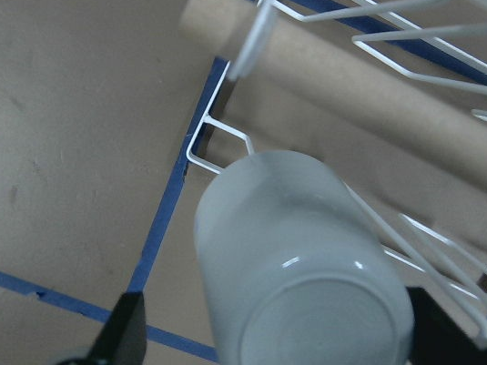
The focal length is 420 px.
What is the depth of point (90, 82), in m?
0.255
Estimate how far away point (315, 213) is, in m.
0.127
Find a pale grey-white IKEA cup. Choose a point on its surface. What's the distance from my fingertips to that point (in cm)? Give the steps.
Where the fingertips would meet: pixel (270, 302), depth ≈ 16.0 cm
Pale grey-white IKEA cup: pixel (304, 289), depth ≈ 11.1 cm
Forward = object depth − fingertip depth = 11.1 − 16.0 = -4.9 cm
Right of the fingertips ≈ 0.6 cm
Down from the fingertips ≈ -2.2 cm
Distance = √(forward² + right² + down²) = √((-4.9)² + 0.6² + (-2.2)²) = 5.4 cm
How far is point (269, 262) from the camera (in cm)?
11.3
